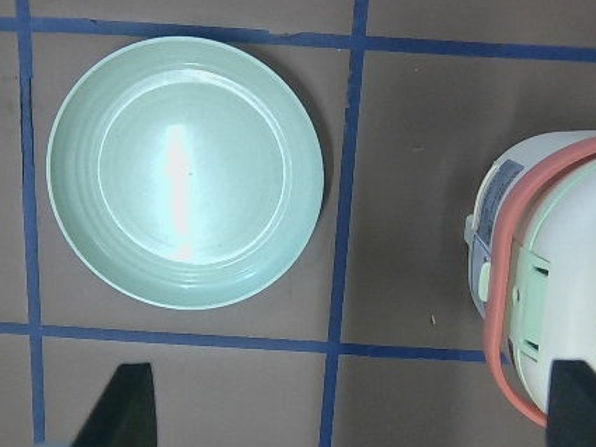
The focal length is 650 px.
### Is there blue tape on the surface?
Yes, strips of blue tape cross the surface.

### In the actual world, the plate @ (184, 171) is how far from the point at (212, 280)?
8.7 centimeters

### Camera-to-plate @ (184, 171) range?
48.9 centimeters

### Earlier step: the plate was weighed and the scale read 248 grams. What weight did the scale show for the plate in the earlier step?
The scale showed 248 grams.

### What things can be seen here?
A pale green plate, a white object with a pink rim, blue tape lines and two dark gripper tips are in view.

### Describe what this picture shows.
A pale green round dish sits on a grey-brown surface marked with a grid of blue tape, with a white object with a pink rim partly in view on the right and dark gripper tips at the bottom corners.

### How far off is the point at (338, 178) from whoever took this picture?
49.0 centimeters

